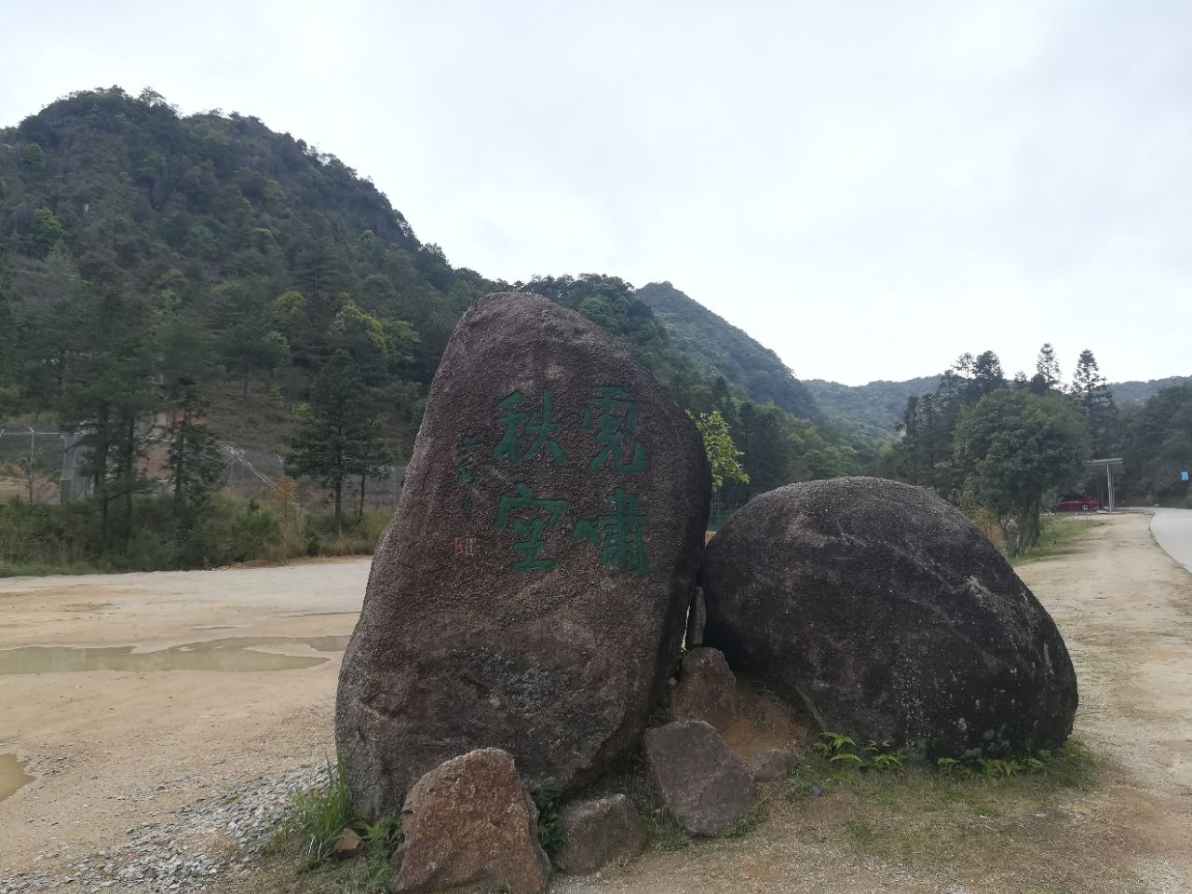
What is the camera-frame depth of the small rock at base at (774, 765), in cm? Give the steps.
Edges: (750, 765), (797, 764)
Physical size across the line of sight: about 27.7 cm
Size in pixels = sqrt((797 - 750)^2 + (765 - 764)^2) = 47 px
Focal length: about 760 px
Distance from the camera = focal length * physical size / size in pixels = 760 * 27.7 / 47 = 447.9 cm
